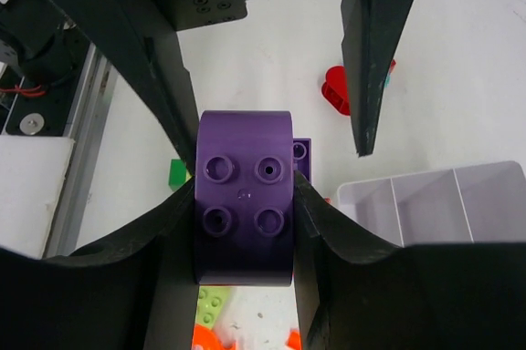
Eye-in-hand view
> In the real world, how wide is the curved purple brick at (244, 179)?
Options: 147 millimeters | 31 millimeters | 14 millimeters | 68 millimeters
31 millimeters
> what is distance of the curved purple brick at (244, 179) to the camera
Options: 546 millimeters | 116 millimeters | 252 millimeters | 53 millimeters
116 millimeters
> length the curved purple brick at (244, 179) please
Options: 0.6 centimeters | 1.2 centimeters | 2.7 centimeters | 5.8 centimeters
5.8 centimeters
